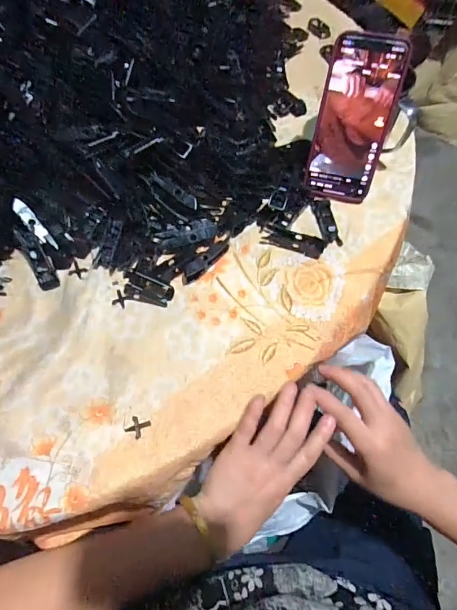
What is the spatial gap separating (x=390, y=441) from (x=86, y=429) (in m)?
0.271

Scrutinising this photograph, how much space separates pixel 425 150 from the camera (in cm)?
140.0

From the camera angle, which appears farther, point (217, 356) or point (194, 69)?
point (194, 69)

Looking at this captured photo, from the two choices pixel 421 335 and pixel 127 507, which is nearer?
pixel 127 507

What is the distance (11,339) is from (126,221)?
164 millimetres

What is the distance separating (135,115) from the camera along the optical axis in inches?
16.97

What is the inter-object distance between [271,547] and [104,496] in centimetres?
38.6

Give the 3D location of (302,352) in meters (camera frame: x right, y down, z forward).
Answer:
(0.071, 0.046, 0.356)

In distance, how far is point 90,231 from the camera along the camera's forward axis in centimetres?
40.3

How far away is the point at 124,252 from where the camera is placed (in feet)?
1.311

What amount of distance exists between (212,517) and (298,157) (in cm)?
40.3

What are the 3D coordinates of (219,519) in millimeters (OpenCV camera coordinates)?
(-8, 175, 303)

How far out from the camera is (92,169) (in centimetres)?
39.1

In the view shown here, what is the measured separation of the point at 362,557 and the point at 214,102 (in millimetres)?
642

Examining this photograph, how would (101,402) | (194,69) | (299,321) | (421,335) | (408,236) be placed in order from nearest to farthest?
(101,402), (299,321), (194,69), (421,335), (408,236)

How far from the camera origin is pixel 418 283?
0.682 m

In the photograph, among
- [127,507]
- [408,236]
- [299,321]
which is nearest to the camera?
[299,321]

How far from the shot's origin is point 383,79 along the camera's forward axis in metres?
0.380

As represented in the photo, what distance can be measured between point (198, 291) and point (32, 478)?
21.9 cm

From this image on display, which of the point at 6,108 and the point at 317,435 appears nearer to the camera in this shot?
the point at 317,435

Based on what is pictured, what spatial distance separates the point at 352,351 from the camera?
49.5 cm

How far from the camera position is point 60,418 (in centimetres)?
31.9

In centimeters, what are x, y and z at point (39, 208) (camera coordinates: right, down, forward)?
(-19.9, -10.2, 39.1)
